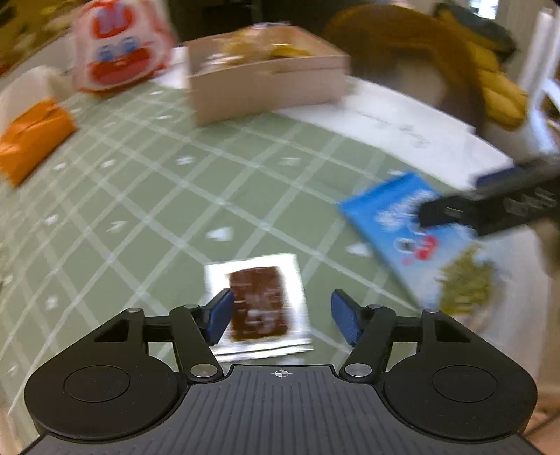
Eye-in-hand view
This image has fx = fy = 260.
the point at (x=226, y=86) camera range (metres) = 0.258
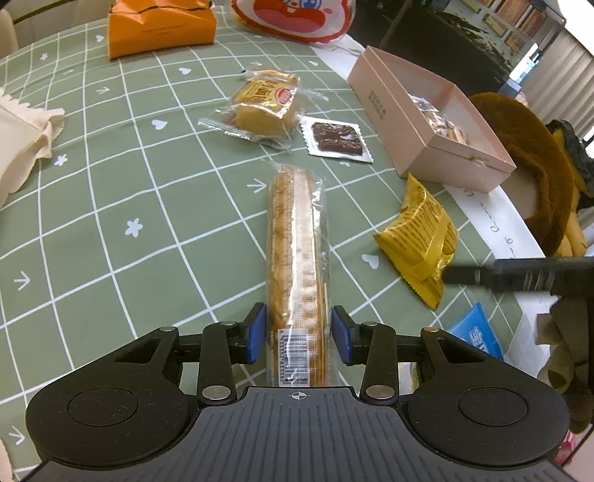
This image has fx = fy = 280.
the point at (x=430, y=240) camera range (metres) = 0.207
